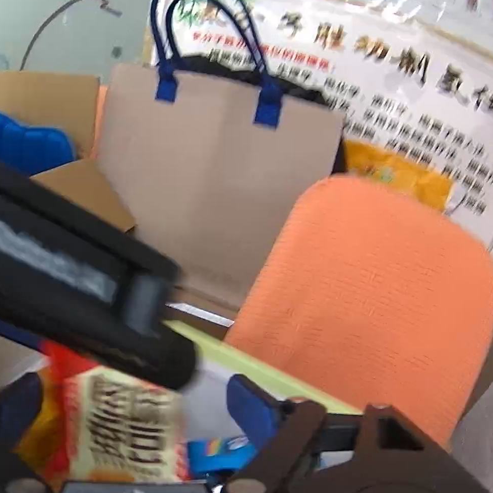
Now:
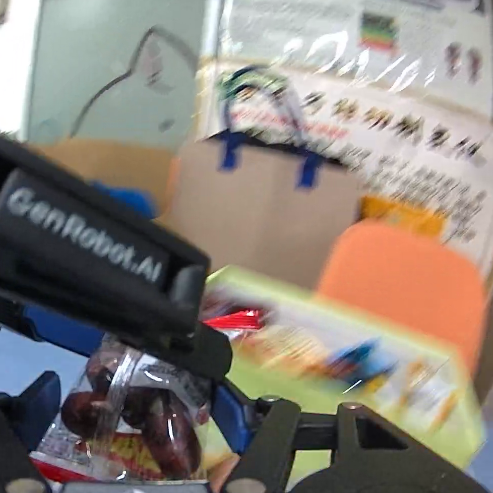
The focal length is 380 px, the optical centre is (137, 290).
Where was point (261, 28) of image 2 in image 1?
out of view
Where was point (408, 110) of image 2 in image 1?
[409, 44]
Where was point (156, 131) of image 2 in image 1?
[107, 60]
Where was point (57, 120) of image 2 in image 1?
[7, 53]
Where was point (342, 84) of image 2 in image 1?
[328, 6]
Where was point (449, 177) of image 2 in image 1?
[459, 132]
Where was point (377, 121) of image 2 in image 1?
[370, 53]
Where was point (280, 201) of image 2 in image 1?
[230, 141]
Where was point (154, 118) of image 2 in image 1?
[105, 45]
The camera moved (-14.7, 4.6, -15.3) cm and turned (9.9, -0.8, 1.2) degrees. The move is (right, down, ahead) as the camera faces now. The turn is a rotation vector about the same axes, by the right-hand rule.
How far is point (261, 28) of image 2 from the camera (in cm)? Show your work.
Match in image 1: out of view, so can't triangulate
Estimated depth ≈ 83.2 cm
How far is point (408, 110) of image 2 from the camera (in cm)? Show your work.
Match in image 1: (409, 44)
Lens distortion: too large to triangulate
Estimated depth ≈ 68.0 cm
